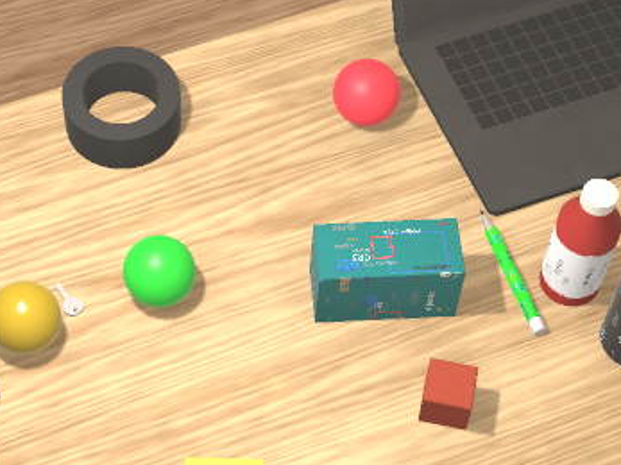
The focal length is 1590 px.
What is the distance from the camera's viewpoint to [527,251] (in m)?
1.520

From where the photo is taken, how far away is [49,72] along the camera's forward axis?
2.620 m

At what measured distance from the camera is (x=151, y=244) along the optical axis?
1.428 metres

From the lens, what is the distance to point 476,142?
61.87 inches

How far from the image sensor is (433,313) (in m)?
1.470

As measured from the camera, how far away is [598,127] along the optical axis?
5.208ft

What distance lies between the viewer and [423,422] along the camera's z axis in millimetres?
1417

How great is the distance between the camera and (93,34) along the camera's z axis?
266.7cm

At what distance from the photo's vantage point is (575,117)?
5.228 feet
